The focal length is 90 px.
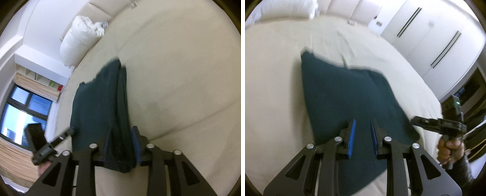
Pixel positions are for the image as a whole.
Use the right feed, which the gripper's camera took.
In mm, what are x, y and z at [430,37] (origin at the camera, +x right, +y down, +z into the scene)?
(1598, -1433, 1449)

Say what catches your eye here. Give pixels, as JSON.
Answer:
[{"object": "dark teal knit garment", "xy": [341, 96]}, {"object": "cream bed", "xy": [275, 75]}]

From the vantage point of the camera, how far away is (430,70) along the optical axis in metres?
1.664

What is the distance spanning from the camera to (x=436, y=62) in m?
1.505

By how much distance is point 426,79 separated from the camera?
70.49 inches

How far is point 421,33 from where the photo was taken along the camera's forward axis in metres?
1.605

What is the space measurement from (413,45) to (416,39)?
20.0 centimetres

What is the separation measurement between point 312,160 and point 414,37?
2.729 metres

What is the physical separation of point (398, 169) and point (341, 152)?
45 millimetres

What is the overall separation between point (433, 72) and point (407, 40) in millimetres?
1128

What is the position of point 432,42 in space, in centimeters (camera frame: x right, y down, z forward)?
(161.8, -128.9, 145.4)

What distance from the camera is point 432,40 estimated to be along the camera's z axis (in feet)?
4.702

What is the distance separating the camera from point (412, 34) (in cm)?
182.3

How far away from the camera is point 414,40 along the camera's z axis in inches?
71.40

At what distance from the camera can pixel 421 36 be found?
1628mm
